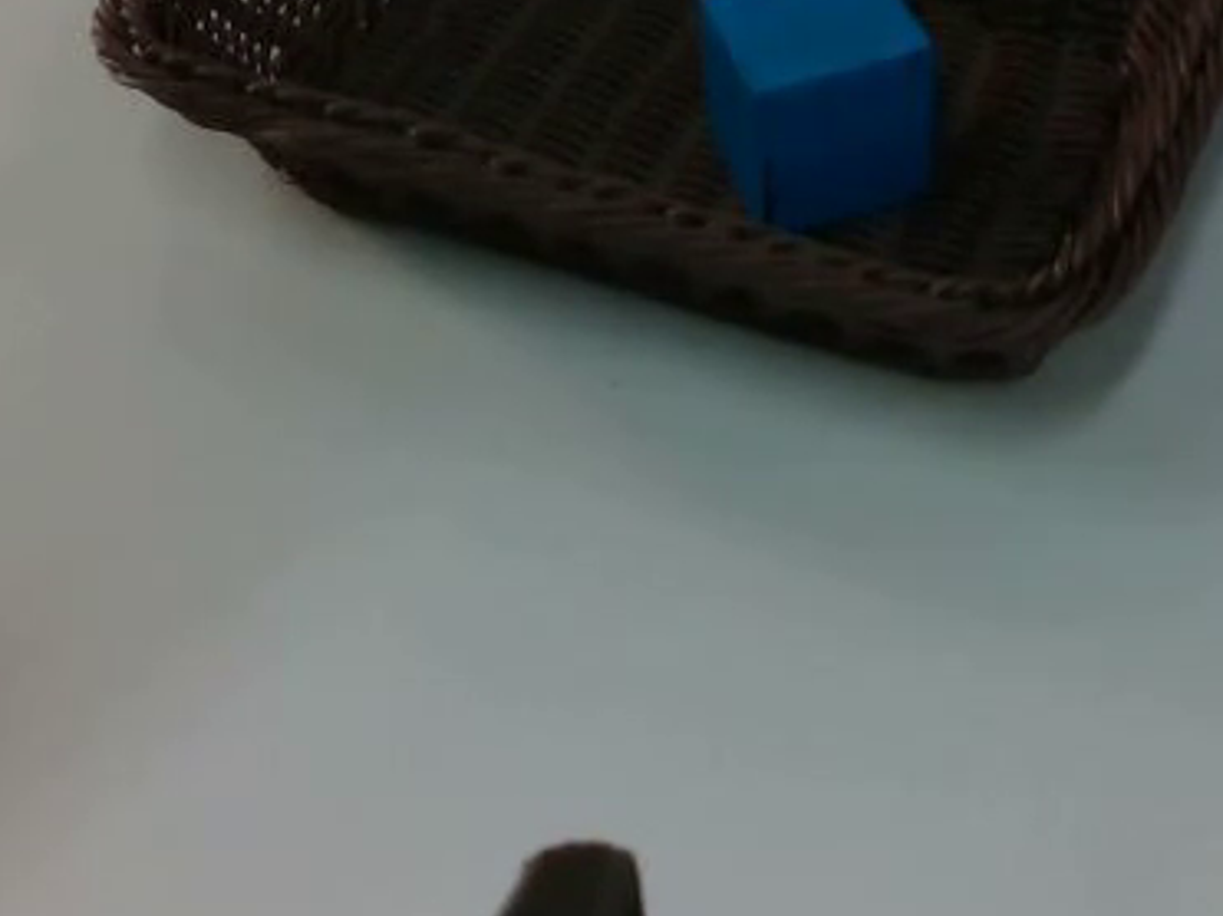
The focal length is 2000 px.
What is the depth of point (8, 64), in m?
0.64
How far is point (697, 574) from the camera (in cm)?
48.8
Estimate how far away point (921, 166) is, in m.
0.54
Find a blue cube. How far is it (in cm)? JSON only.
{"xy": [815, 87], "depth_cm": 51.0}
